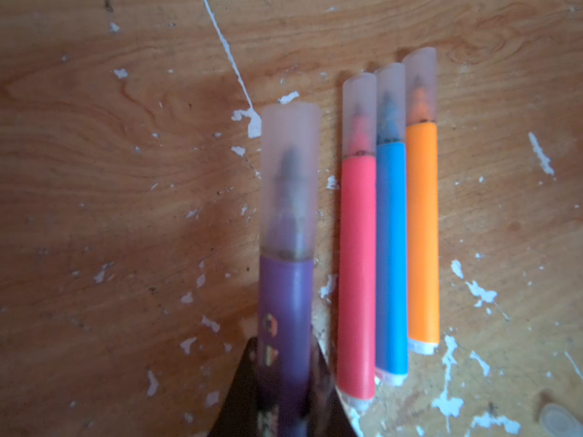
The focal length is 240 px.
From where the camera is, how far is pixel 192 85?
0.102m

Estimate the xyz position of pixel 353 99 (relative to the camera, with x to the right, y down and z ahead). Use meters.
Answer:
(0.028, -0.051, 0.113)

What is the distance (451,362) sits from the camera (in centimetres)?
13.1

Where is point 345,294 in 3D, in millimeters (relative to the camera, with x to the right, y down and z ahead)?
(23, 30, 108)

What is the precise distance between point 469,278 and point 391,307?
0.060 metres

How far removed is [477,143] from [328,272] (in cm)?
11.2

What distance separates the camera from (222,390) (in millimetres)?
101

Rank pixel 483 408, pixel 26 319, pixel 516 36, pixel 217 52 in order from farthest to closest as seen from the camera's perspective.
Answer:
pixel 516 36
pixel 483 408
pixel 217 52
pixel 26 319

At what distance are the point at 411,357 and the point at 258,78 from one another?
0.144 meters

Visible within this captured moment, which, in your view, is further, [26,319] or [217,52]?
[217,52]

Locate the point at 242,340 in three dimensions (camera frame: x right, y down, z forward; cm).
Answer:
(-2.1, 4.8, 10.3)

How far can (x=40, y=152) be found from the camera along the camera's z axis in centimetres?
8.6

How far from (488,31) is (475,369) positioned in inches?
7.07

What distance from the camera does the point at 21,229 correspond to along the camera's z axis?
0.274 ft

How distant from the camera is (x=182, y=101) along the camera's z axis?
101mm

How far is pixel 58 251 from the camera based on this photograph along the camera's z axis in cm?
8.7

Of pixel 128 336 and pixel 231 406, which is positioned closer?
pixel 231 406

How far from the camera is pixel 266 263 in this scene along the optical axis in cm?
6.6

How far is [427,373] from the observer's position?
0.417 ft

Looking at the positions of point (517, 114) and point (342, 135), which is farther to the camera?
point (517, 114)

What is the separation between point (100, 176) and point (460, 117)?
18.0 cm

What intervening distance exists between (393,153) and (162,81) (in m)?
0.105

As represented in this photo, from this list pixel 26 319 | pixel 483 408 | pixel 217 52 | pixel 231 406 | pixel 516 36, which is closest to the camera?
pixel 231 406
